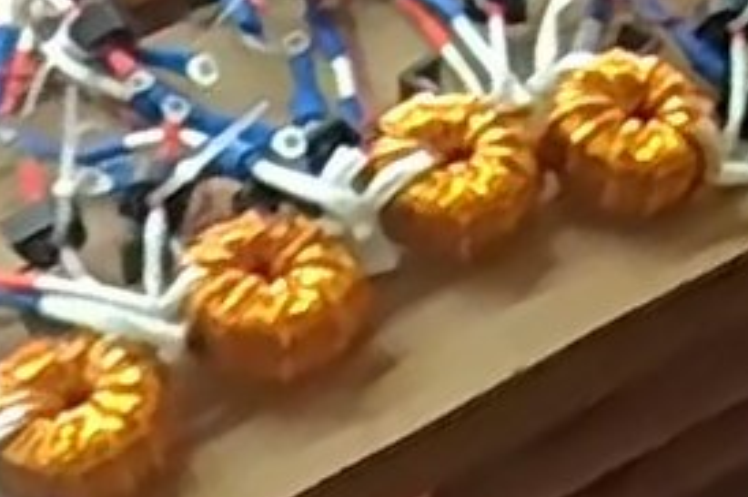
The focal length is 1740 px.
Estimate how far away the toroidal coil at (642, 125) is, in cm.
65.1
